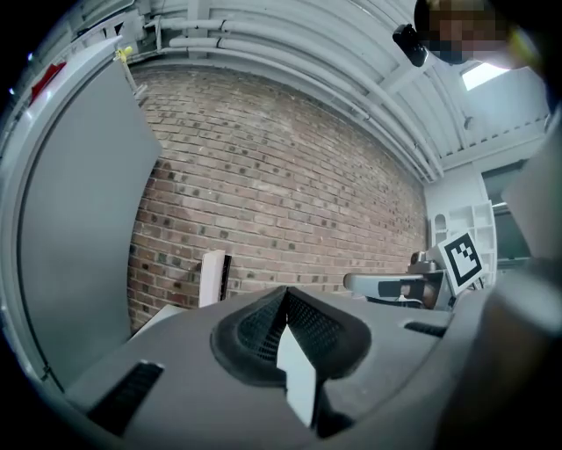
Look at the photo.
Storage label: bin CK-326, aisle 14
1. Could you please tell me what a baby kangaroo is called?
A joey
2. Which sits further from the lens, the point at (166, 157) or the spot seen at (211, 278)?
Given the spot seen at (211, 278) and the point at (166, 157), the farther one from the lens is the point at (166, 157).
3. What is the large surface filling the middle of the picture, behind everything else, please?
A brick wall
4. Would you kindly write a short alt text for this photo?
A fisheye view from a gripper shows a brick wall beneath a white ceiling with exposed pipes.
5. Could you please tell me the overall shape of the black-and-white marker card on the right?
Square
6. Using depth, how far is the point at (242, 194) from the spot seen at (211, 278), in inches?
The spot seen at (211, 278) lies at a distance from the point at (242, 194) of about 17.2 in.
7. please estimate depth for the point at (404, 231)
Give it in inches.
The point at (404, 231) appears at a camera distance of 47.9 in.
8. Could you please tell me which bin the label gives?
CK-326
